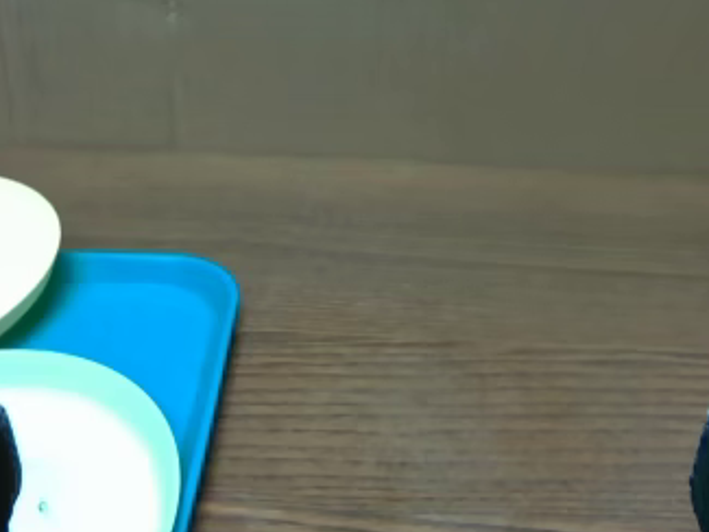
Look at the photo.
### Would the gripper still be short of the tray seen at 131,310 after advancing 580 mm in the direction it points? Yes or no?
no

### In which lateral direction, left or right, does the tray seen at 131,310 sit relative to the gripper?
left

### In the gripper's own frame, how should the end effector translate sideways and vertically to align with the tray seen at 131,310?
left: 132 mm / down: 171 mm

